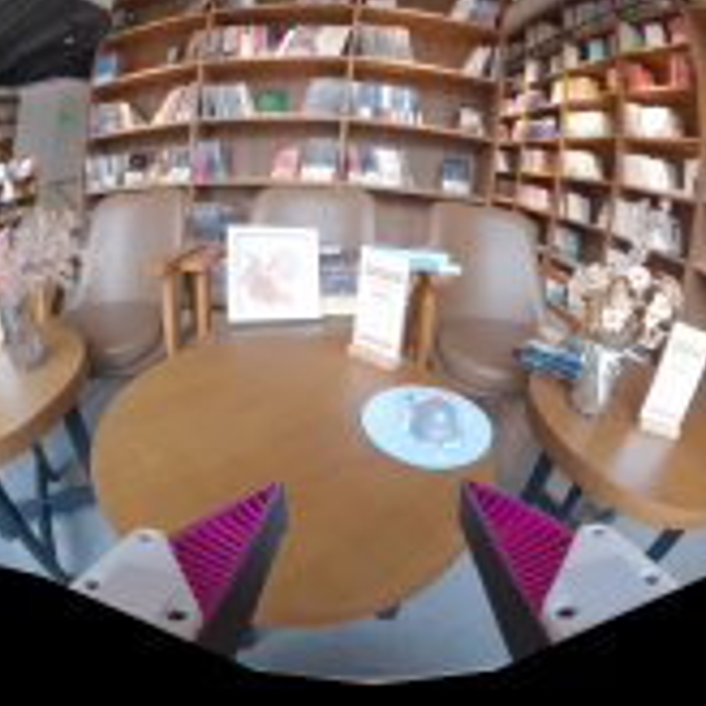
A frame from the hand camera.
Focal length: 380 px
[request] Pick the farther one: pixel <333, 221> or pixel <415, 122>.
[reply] pixel <415, 122>
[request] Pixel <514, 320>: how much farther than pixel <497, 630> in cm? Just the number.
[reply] 66
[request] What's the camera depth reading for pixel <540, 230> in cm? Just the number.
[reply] 341
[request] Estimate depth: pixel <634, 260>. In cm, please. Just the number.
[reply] 49
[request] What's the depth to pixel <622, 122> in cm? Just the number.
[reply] 164
